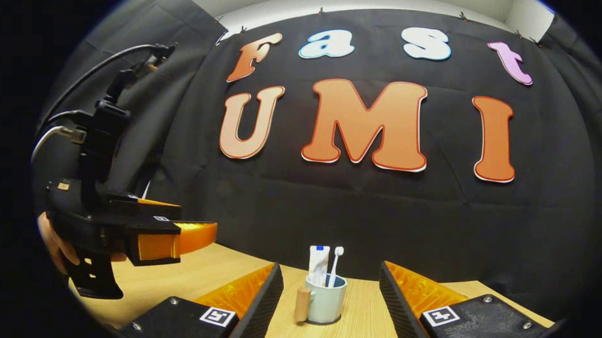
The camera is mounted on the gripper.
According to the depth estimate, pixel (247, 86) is 84.5 centimetres from the camera.
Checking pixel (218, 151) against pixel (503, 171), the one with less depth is pixel (503, 171).
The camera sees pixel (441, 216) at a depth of 45.3 centimetres.
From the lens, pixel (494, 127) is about 39.6 centimetres away.
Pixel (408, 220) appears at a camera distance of 49.2 centimetres.
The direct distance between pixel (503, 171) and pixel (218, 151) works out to 104.4 centimetres.
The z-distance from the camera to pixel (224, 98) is 90.1 centimetres.
